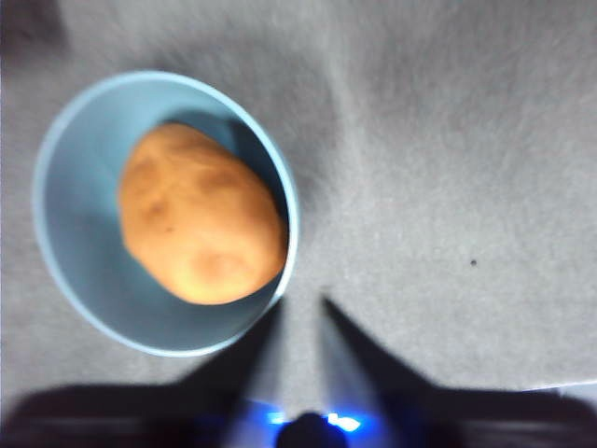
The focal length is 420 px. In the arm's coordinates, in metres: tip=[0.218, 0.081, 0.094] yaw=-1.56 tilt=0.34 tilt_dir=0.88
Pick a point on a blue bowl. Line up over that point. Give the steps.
Blue bowl: pixel (90, 140)
Spot straight below the gripper: (348, 248)
Offset right in the image ~ -0.112 m
Offset up in the image ~ 0.052 m
Image right, in the arm's axes = (cos(yaw), sin(yaw)) = (cos(-1.56), sin(-1.56)) = (0.011, -1.000)
Image up, in the arm's axes = (-sin(yaw), cos(yaw)) = (1.000, 0.011)
Move = offset right * image right + offset up * image up = -0.112 * (0.011, -1.000) + 0.052 * (1.000, 0.011) = (0.051, 0.113) m
Target = tip + move = (0.218, 0.081) + (0.051, 0.113) = (0.269, 0.194) m
Length of the move = sqrt(0.051**2 + 0.113**2) = 0.124 m
Already lined up (within 0.02 m)? 0.124 >= 0.02, so no
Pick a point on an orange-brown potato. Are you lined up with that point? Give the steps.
Orange-brown potato: pixel (201, 224)
Spot straight below the gripper: (348, 248)
Offset right in the image ~ -0.046 m
Offset up in the image ~ 0.020 m
Image right, in the arm's axes = (cos(yaw), sin(yaw)) = (cos(-1.56), sin(-1.56)) = (0.011, -1.000)
Image up, in the arm's axes = (-sin(yaw), cos(yaw)) = (1.000, 0.011)
Move = offset right * image right + offset up * image up = -0.046 * (0.011, -1.000) + 0.020 * (1.000, 0.011) = (0.019, 0.046) m
Target = tip + move = (0.218, 0.081) + (0.019, 0.046) = (0.237, 0.127) m
Length of the move = sqrt(0.019**2 + 0.046**2) = 0.050 m
Lined up (within 0.02 m)? 0.050 >= 0.02, so no
